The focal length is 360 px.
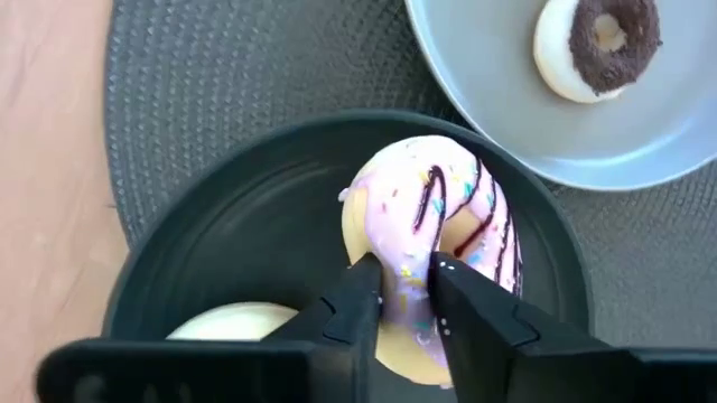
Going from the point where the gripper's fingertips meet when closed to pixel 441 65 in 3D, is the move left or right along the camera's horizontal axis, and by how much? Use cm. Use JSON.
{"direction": "right", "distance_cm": 2.3}

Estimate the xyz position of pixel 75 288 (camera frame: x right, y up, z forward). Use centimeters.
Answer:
(-11.8, -3.4, 14.8)

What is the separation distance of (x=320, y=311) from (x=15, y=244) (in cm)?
14.9

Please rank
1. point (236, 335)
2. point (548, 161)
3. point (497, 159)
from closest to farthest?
point (236, 335) < point (497, 159) < point (548, 161)

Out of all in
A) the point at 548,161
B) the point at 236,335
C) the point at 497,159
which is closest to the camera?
the point at 236,335

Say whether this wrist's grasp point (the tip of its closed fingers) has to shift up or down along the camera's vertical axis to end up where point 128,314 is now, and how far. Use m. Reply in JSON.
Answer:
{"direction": "down", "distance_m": 0.020}

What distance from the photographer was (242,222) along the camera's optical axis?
145 millimetres

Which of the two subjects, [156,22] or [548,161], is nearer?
[156,22]

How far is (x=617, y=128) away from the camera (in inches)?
7.13

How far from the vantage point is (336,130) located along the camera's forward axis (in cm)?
14.0

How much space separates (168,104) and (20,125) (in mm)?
53

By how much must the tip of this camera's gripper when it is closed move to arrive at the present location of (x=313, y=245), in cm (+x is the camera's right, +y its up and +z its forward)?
(-3.1, 0.2, 4.7)

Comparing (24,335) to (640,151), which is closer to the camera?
(24,335)

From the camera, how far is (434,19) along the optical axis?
15.0 cm

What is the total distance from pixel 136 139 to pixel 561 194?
0.198m

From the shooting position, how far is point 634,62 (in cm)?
15.8

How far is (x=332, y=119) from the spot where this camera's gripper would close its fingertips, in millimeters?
62

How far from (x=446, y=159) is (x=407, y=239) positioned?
0.092 feet

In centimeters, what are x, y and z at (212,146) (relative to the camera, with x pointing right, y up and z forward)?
(-6.2, 2.5, 15.0)

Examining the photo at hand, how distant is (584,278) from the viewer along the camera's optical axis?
16.3 centimetres

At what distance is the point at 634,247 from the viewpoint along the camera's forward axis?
20.3cm

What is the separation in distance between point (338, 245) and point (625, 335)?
184 millimetres

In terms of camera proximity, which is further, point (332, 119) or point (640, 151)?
point (640, 151)

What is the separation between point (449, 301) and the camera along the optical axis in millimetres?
72

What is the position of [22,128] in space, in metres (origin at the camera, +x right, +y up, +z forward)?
(-0.129, 0.029, 0.136)

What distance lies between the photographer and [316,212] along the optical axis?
0.506ft

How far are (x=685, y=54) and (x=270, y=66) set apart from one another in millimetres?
200
